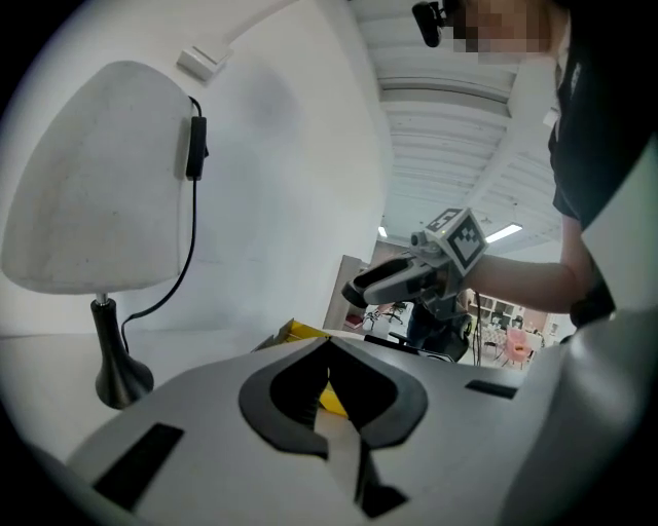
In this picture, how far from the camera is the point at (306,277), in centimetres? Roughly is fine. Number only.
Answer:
72
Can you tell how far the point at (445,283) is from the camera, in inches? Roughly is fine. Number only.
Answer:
7
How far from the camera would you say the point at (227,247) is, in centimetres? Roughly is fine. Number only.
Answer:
35
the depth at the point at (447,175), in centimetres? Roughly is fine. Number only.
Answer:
180
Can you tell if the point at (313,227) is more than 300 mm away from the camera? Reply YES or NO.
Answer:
YES.
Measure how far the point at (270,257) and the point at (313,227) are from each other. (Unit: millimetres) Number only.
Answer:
252
